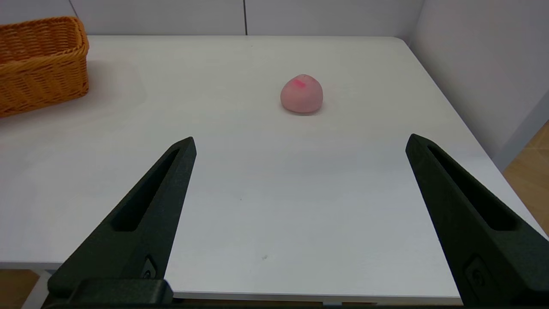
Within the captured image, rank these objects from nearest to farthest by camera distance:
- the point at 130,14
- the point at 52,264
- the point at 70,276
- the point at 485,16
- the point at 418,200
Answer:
the point at 70,276, the point at 52,264, the point at 418,200, the point at 485,16, the point at 130,14

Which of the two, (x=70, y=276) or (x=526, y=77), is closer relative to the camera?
(x=70, y=276)

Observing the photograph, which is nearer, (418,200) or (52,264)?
(52,264)

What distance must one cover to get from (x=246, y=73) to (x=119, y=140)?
249mm

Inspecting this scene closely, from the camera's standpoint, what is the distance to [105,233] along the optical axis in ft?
0.238

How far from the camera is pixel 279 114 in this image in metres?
0.417

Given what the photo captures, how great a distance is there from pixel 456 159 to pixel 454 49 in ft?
0.757

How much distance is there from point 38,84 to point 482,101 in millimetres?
638

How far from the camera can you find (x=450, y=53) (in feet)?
1.564

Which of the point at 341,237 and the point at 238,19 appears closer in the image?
the point at 341,237

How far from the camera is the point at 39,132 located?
0.390 meters

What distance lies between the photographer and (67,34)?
0.545m

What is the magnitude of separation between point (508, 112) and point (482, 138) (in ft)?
0.176

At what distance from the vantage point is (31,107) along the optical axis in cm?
42.4

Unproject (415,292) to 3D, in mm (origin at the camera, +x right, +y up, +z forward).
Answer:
(117, -114, 230)

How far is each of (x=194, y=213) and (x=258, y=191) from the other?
72 millimetres

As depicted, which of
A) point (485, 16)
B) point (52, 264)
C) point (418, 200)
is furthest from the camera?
point (485, 16)

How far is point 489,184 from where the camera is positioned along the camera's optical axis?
1.038 ft

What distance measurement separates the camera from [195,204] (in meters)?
0.297

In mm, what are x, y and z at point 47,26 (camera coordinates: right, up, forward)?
(-440, 250, 533)

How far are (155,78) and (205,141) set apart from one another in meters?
0.214

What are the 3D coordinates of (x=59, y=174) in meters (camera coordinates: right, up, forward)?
(-0.260, -0.021, 0.331)

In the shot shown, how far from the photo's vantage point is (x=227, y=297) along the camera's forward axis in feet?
0.764
